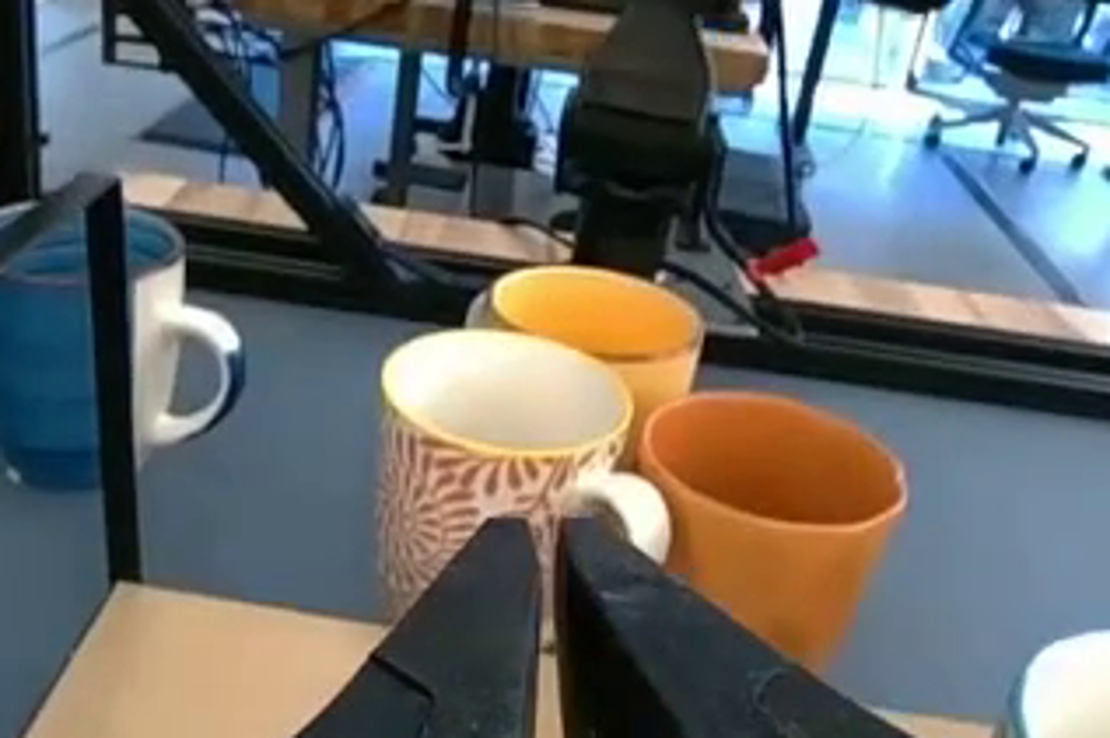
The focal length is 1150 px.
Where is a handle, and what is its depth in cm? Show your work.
Location: (611, 491)
Edges: (585, 477), (669, 533)
Size in the image = sqrt((669 - 585)^2 + (533 - 477)^2) = 101 px
True size ≈ 3.0 cm
Distance = focal length * true size / size in the image = 1150 * 3.0 / 101 = 34.2 cm
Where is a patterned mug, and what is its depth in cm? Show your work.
Location: (502, 407)
Edges: (378, 483), (628, 429)
Size in the image = sqrt((628 - 378)^2 + (483 - 429)^2) = 256 px
True size ≈ 8.1 cm
Distance = focal length * true size / size in the image = 1150 * 8.1 / 256 = 36.4 cm
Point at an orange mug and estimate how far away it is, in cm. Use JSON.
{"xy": [782, 480], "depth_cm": 40.0}
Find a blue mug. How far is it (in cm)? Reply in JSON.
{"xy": [26, 320], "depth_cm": 41.3}
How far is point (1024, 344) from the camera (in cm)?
67.4
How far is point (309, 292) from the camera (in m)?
0.640
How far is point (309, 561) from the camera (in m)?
0.438
